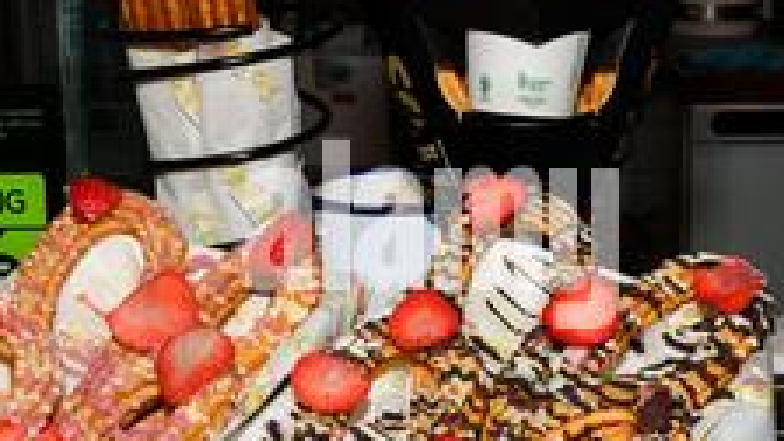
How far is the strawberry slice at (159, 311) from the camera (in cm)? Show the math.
Edge pixels: (113, 340), (194, 288)
Physical span ≈ 3.9 cm
Span in the image = √((194 - 113)² + (340 - 288)²) = 96 px
Focal length ≈ 1490 px
Depth = focal length · physical span / span in the image = 1490 · 3.9 / 96 = 60.5 cm
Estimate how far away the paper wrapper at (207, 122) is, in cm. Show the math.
Edge pixels: (202, 43), (244, 240)
Physical span ≈ 9.3 cm
Span in the image = √((244 - 202)² + (240 - 43)²) = 201 px
Depth = focal length · physical span / span in the image = 1490 · 9.3 / 201 = 68.9 cm
